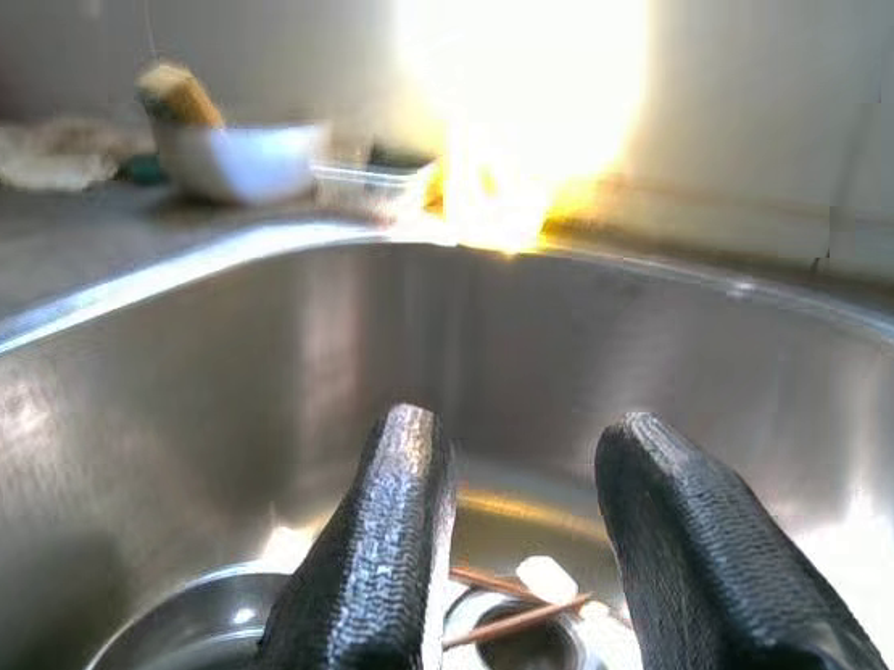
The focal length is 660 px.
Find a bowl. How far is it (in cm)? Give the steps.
Pixel: (227, 165)
Edges: (161, 161), (312, 164)
Size in the image = sqrt((312 - 161)^2 + (164 - 161)^2) = 151 px
True size ≈ 11.2 cm
Distance = focal length * true size / size in the image = 660 * 11.2 / 151 = 49.0 cm
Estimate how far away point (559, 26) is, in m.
0.438
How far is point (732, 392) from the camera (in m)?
0.417
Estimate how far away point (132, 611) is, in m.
0.359
